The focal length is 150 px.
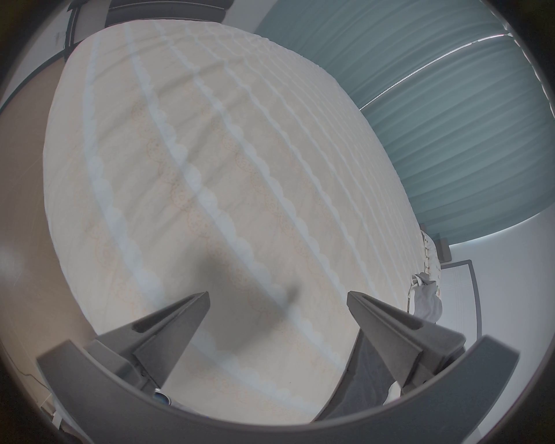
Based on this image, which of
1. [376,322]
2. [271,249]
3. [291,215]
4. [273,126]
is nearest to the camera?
[376,322]

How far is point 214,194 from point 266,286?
98 mm

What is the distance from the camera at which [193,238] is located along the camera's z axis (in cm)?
11.2

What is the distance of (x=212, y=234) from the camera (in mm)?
121

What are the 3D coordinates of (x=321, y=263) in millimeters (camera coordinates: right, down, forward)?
(56, 53, 184)

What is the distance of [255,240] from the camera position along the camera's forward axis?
14.2cm

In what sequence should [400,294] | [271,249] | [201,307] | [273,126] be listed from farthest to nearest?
1. [400,294]
2. [273,126]
3. [271,249]
4. [201,307]

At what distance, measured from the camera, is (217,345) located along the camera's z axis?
9.5cm

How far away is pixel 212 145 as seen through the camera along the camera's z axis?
0.142 metres

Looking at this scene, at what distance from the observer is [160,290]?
0.087m

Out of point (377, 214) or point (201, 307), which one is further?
point (377, 214)

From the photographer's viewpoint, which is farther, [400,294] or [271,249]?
[400,294]

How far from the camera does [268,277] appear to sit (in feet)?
0.458

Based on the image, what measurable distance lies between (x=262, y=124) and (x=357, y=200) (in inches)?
9.28

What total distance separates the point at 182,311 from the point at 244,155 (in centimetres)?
15.7

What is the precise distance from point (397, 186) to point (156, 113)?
103.1cm

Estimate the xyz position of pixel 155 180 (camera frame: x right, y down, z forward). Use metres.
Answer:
(-0.104, -0.036, 0.104)

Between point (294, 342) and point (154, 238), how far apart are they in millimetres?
165

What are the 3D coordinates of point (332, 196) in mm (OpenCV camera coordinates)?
(91, -43, 237)

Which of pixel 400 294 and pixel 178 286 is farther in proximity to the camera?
pixel 400 294

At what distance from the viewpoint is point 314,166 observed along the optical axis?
23.1 cm

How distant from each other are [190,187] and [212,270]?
0.074 meters

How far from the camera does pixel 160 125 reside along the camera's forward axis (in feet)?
0.368
